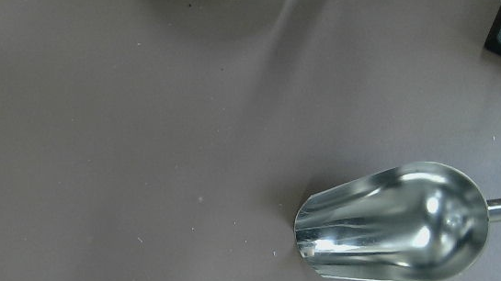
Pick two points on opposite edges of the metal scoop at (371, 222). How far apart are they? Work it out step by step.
Actual size ≈ 15.1 cm
Edges: (295, 222), (488, 222)
Apparent size = 488 − 295 = 193 px
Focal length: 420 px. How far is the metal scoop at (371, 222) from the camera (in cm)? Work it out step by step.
Depth = focal length × actual size ÷ apparent size = 420 × 15.1 ÷ 193 = 32.9 cm
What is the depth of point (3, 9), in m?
0.380
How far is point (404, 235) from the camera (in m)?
0.347
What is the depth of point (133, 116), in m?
0.378
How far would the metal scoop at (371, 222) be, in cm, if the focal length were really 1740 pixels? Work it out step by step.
Depth = focal length × actual size ÷ apparent size = 1740 × 15.1 ÷ 193 = 136.1 cm
